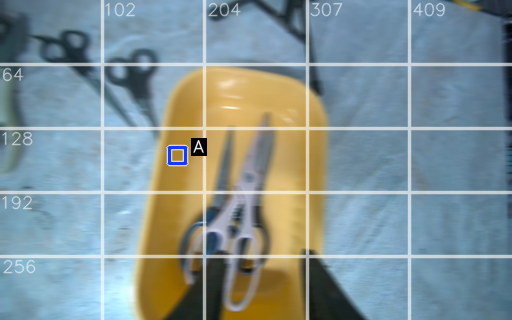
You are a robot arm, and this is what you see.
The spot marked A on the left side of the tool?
yes

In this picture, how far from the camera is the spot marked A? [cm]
It's roughly 19.3 centimeters from the lens.

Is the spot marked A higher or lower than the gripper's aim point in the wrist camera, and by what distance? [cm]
0.4 centimeters up relative to the gripper axis.

